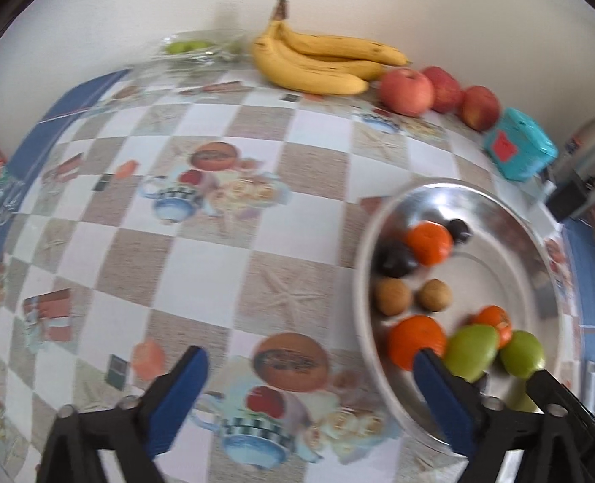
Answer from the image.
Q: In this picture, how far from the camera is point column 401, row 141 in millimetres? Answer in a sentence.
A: Seen from the camera, point column 401, row 141 lies at a depth of 272 mm.
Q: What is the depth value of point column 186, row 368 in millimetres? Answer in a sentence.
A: The distance from the camera to point column 186, row 368 is 82 mm.
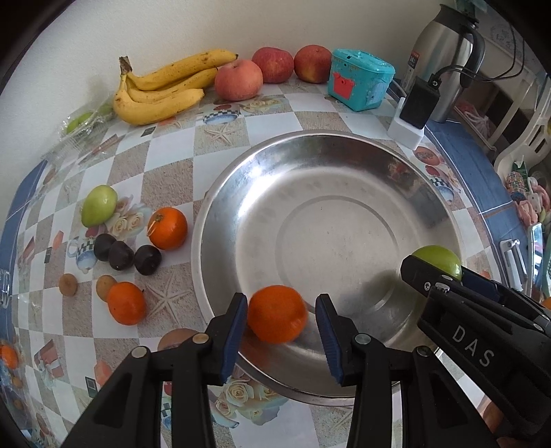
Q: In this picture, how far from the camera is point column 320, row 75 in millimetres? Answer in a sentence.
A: Seen from the camera, point column 320, row 75 lies at a depth of 277 mm.
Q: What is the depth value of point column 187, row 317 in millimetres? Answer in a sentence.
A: The distance from the camera to point column 187, row 317 is 154 mm.
